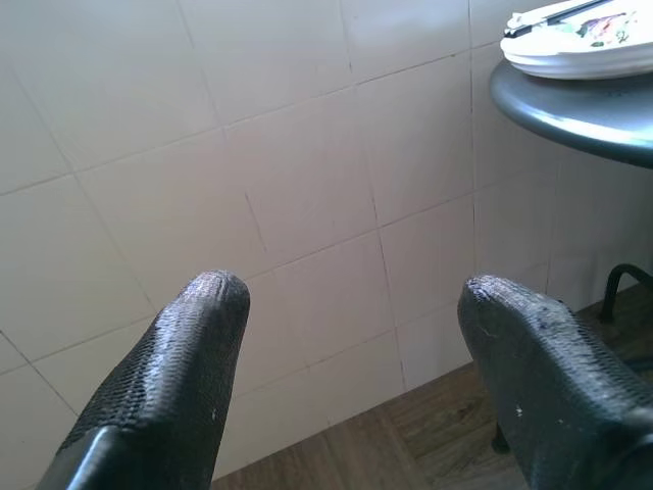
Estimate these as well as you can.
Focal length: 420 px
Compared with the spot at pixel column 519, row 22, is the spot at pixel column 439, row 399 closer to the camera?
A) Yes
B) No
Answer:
B
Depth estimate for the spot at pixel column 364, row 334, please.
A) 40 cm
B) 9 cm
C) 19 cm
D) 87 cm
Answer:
D
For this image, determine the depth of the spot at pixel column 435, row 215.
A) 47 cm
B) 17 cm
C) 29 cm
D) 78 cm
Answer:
D
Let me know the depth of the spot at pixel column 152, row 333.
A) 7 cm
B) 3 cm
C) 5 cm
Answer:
A
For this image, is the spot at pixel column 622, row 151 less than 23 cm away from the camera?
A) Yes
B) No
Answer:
B
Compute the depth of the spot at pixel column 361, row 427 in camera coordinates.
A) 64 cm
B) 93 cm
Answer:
B
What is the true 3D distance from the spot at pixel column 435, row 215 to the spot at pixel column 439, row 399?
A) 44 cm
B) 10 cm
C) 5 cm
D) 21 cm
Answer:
A
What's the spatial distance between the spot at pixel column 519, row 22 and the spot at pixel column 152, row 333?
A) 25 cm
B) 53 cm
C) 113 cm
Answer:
B
